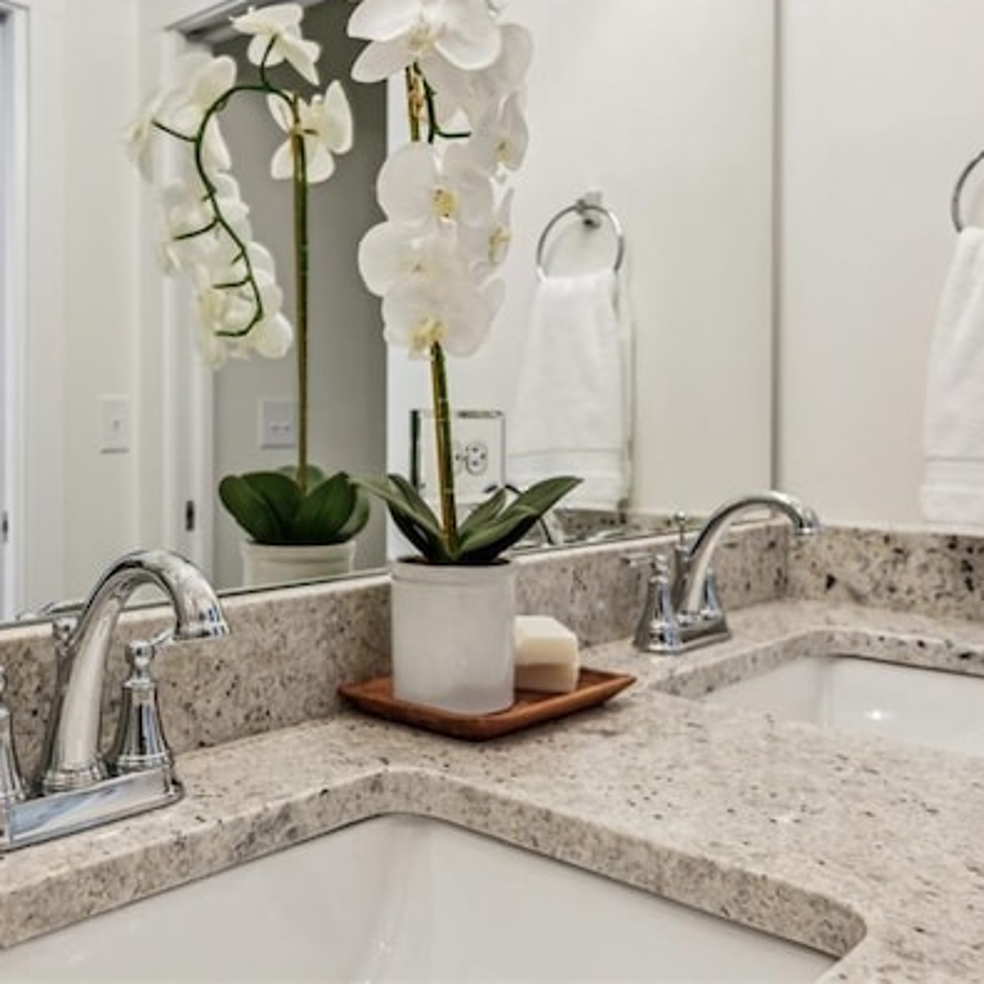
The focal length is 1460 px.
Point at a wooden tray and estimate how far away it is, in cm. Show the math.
Position in the image: (487, 723)
Edge pixels: (342, 696), (631, 683)
Size in the image = sqrt((631 - 342)^2 + (696 - 683)^2) = 289 px
Actual size ≈ 23.1 cm
Depth = focal length * actual size / size in the image = 1460 * 23.1 / 289 = 116.7 cm
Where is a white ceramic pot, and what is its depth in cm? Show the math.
Position in the image: (454, 636)
Edge pixels: (439, 564), (467, 713)
Size in the image = sqrt((467 - 439)^2 + (713 - 564)^2) = 152 px
Actual size ≈ 11.9 cm
Depth = focal length * actual size / size in the image = 1460 * 11.9 / 152 = 114.3 cm
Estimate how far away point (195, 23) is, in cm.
117.7
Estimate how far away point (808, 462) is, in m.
1.787
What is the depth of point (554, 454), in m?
1.573
